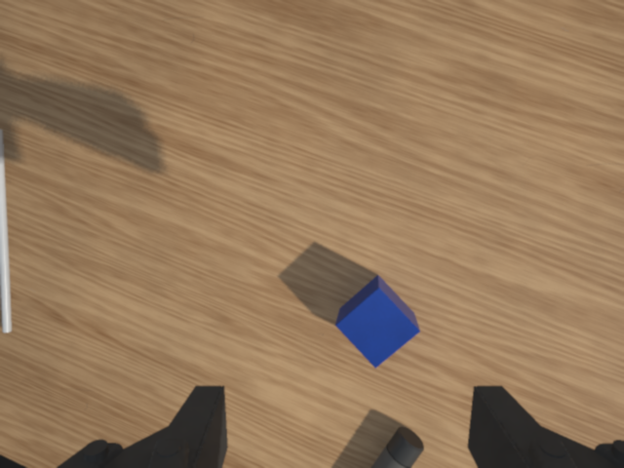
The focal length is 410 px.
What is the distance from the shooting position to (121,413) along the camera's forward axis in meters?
0.276

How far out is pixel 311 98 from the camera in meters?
0.232

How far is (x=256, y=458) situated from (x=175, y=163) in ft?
0.645

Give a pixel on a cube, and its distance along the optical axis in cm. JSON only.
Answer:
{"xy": [377, 322], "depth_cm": 21.0}

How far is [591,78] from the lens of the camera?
210 millimetres

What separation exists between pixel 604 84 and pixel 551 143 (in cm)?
3.8

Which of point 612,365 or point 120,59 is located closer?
point 612,365

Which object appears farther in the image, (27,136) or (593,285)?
(27,136)

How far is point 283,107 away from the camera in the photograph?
0.772ft

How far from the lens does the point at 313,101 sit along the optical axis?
23.2 cm

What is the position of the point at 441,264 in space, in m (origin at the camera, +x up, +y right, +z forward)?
(-0.018, 0.074, 0.233)

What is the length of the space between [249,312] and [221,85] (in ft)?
0.453

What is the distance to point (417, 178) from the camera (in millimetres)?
229

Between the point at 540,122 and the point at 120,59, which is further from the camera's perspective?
the point at 120,59

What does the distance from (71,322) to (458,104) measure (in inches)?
11.00

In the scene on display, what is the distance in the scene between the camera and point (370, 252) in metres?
0.238

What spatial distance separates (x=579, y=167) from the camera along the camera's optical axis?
216 millimetres

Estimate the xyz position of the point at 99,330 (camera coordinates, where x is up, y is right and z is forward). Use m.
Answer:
(-0.064, -0.141, 0.271)
